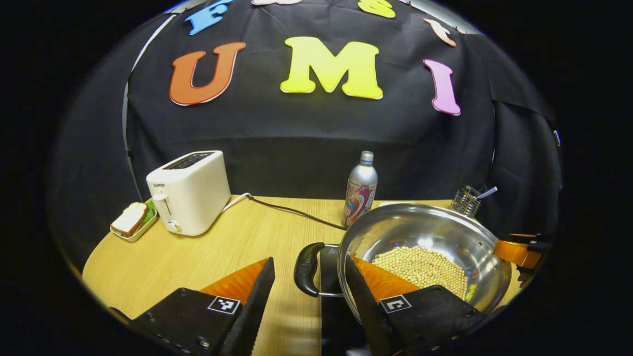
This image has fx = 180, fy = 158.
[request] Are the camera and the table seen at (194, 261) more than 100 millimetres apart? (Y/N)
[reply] Y
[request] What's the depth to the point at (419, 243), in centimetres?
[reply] 22.6 centimetres
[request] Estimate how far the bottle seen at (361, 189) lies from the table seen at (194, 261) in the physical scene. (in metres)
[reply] 0.354 metres
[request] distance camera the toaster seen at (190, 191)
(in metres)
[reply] 0.270 metres
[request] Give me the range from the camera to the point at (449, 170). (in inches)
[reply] 21.7 inches
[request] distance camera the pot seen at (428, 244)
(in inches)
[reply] 8.7 inches
